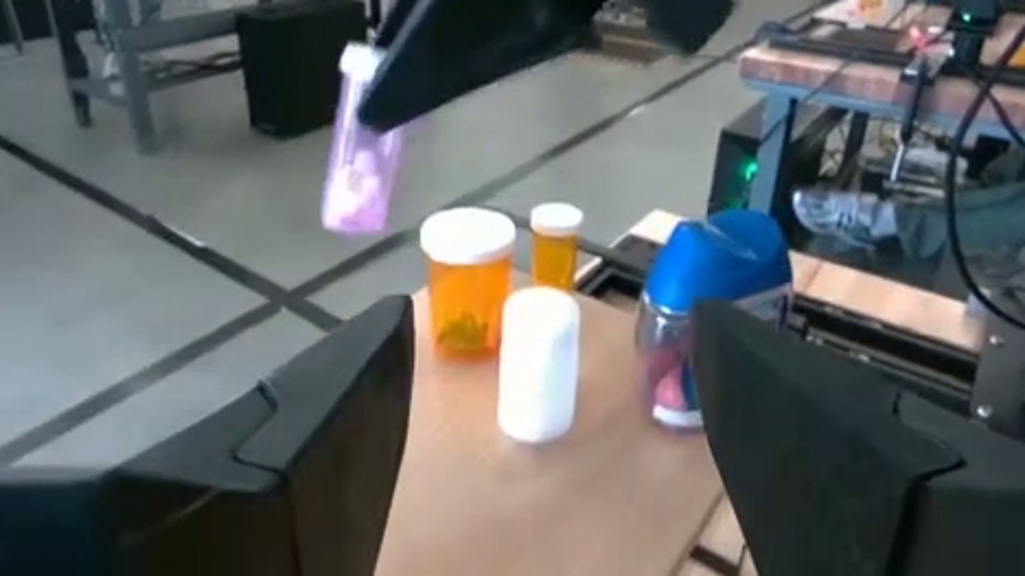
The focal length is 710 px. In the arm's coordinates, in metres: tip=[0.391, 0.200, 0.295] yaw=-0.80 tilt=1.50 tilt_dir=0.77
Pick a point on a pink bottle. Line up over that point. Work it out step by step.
Pink bottle: at (353, 176)
Spot straight below the gripper: below the image
Offset right in the image ≈ -0.061 m
Offset up in the image ≈ 0.134 m
Image right, in the arm's axes = (cos(yaw), sin(yaw)) = (cos(-0.80), sin(-0.80)) = (0.697, -0.717)
Image up, in the arm's axes = (-sin(yaw), cos(yaw)) = (0.717, 0.697)
Move = offset right × image right + offset up × image up = -0.061 × (0.697, -0.717) + 0.134 × (0.717, 0.697) = (0.054, 0.137) m
Goal = tip + move = (0.391, 0.200) + (0.054, 0.137) = (0.445, 0.337) m
Distance to move = √(0.054² + 0.137²) = 0.147 m
Lined up already (within 0.02 m)? 0.147 ≥ 0.02, so no
